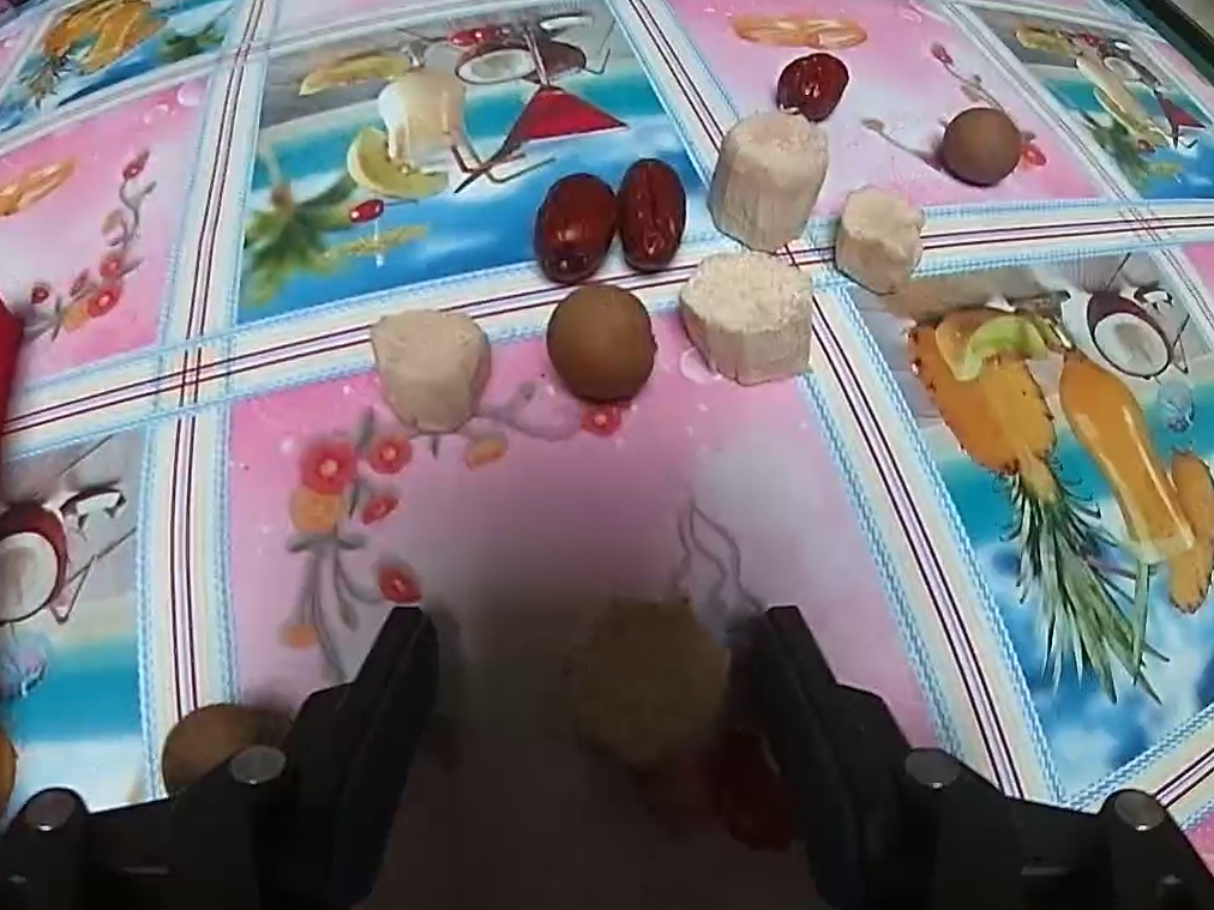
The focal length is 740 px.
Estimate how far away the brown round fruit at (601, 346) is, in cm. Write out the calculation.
Actual span ≈ 2.2 cm
Opposite edges: (601, 284), (601, 402)
Apparent span = 402 - 284 = 118 px
Depth = focal length · actual span / apparent span = 740 · 2.2 / 118 = 13.8 cm
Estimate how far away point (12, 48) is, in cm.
24.9
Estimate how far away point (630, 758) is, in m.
0.099
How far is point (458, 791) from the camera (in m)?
0.108
